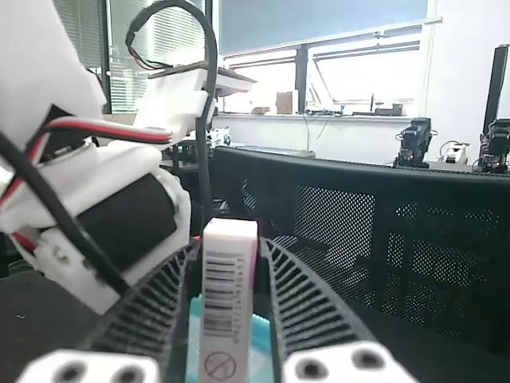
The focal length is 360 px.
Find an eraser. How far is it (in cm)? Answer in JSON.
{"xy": [227, 303], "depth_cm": 12.3}
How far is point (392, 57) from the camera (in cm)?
257.6
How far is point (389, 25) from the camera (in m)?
2.51
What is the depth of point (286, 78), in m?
3.38
